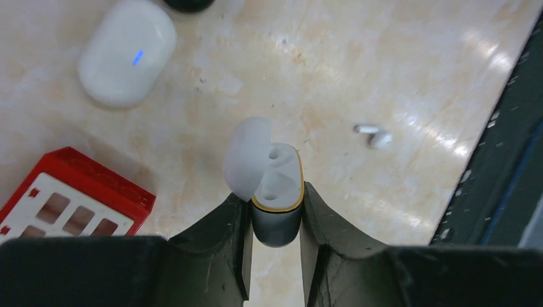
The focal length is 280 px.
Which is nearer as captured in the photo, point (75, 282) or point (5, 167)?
point (75, 282)

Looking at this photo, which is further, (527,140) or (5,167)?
(527,140)

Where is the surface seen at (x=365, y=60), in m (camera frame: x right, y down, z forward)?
(0.074, -0.077, 0.227)

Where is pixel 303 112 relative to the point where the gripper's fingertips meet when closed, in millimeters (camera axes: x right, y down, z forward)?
(22, -52, 70)

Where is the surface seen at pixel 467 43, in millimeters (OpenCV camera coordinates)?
(177, -102, 254)

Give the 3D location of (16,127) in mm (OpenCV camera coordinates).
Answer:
(-158, -16, 167)

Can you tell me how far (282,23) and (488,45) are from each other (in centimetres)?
20.8

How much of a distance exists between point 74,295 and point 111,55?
0.161 m

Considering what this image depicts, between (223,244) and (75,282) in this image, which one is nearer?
(75,282)

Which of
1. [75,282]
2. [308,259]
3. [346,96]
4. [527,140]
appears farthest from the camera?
[527,140]

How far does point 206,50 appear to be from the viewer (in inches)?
7.51

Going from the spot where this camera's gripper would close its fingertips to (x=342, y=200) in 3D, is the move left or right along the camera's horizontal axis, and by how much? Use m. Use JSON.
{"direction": "right", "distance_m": 0.058}

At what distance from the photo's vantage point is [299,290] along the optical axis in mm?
246

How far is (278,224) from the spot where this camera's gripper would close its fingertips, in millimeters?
40

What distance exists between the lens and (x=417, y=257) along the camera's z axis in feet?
0.113

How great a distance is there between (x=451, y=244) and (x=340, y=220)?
260 mm

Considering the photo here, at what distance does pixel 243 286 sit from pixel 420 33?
0.247 m

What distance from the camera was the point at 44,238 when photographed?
0.111ft

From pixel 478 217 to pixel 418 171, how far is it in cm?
10.2

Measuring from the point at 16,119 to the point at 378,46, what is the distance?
10.21 inches

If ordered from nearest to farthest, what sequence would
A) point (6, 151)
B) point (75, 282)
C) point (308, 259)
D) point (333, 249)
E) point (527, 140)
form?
point (75, 282) → point (333, 249) → point (308, 259) → point (6, 151) → point (527, 140)

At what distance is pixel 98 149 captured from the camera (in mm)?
182

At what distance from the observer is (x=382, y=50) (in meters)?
0.230

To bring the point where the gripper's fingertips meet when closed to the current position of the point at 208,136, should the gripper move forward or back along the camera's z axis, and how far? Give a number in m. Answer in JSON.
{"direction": "forward", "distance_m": 0.052}

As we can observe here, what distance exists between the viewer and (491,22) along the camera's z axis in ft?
0.845

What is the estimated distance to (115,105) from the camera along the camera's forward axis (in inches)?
6.64

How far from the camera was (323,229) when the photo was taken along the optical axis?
0.292 ft
